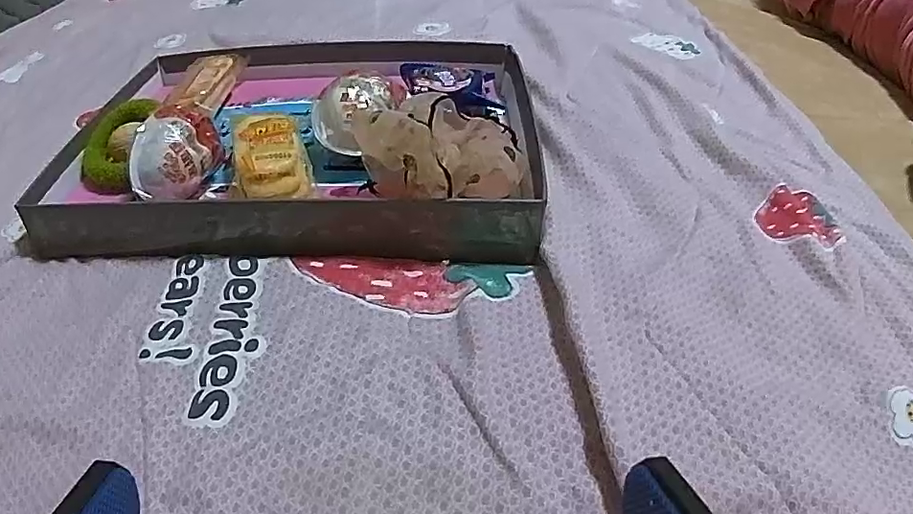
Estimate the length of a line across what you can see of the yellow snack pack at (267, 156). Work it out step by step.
Real span: about 4.1 cm
Edges: (234, 158), (306, 154)
Span in pixels = sqrt((306 - 234)^2 + (158 - 154)^2) = 72 px
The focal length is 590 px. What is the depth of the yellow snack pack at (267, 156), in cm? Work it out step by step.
Distance from the camera = focal length * real span / span in pixels = 590 * 4.1 / 72 = 33.6 cm
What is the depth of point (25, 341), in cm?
25.4
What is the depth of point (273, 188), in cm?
31.0
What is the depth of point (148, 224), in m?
0.30
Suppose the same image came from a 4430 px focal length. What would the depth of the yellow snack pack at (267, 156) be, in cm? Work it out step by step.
Distance from the camera = focal length * real span / span in pixels = 4430 * 4.1 / 72 = 252.3 cm
